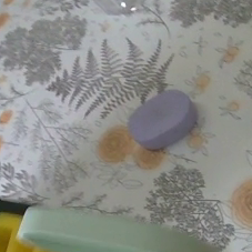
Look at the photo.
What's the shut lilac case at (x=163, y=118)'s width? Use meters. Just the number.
0.059
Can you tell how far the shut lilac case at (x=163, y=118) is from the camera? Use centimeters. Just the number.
37.1
